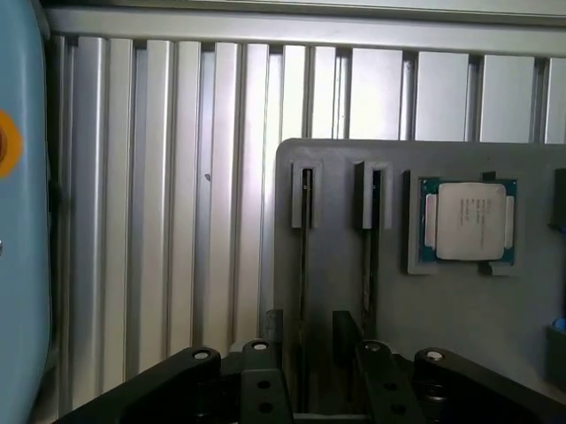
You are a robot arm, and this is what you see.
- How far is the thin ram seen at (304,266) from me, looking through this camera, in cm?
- around 20.0 centimetres
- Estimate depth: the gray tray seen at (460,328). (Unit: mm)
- around 203 millimetres
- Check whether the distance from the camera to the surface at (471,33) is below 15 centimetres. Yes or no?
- no
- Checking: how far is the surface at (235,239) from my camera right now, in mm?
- around 212 millimetres
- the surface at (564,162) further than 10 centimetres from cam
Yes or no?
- yes
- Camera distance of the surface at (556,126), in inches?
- around 8.2 inches
